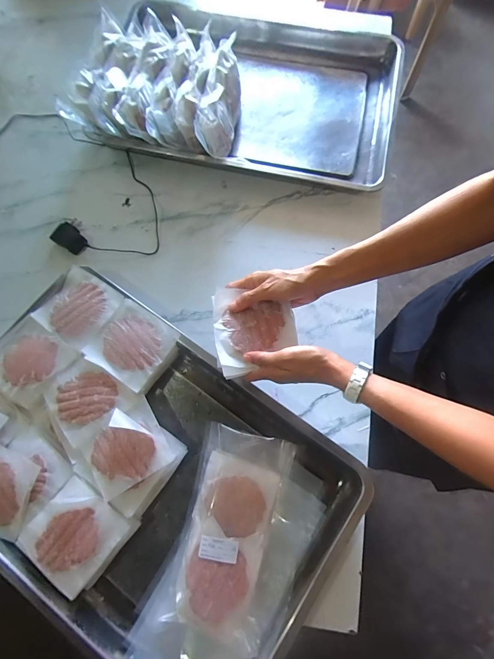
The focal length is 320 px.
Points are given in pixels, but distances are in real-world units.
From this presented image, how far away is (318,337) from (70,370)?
39.8cm

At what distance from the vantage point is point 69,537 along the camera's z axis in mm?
423

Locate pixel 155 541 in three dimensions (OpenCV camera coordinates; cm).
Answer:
(-13.2, 30.6, 45.9)

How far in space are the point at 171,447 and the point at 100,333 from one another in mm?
207

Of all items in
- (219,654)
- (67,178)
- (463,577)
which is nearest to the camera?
(219,654)

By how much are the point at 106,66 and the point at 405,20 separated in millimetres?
1924

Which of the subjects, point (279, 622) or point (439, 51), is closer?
point (279, 622)

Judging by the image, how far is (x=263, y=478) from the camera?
463 millimetres

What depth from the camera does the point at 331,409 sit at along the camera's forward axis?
0.515 m

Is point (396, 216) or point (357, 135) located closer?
point (357, 135)

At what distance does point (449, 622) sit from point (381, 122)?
1.448m

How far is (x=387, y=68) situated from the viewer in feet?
2.230

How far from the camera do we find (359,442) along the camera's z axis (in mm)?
499

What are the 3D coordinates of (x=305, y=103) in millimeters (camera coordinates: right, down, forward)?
(126, -485, 680)

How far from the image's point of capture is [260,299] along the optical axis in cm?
41.1

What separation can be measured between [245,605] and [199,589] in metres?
0.066

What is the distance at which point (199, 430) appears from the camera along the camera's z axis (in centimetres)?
50.2

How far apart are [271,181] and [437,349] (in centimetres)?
42.6

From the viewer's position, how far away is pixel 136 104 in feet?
1.809

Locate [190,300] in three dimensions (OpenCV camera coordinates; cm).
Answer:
(-10.0, -5.1, 56.0)

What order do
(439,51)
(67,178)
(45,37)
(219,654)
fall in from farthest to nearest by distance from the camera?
1. (439,51)
2. (45,37)
3. (67,178)
4. (219,654)

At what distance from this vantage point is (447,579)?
3.430ft

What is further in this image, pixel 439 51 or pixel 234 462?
pixel 439 51
